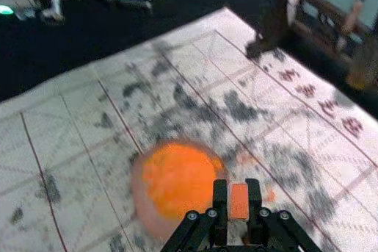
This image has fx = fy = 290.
how long is the thing, the block at pixel (238, 201) Answer: It comes to about 1.8 cm.
What distance is the block at pixel (238, 201) from the camera at? Answer: Roughly 15.0 cm.
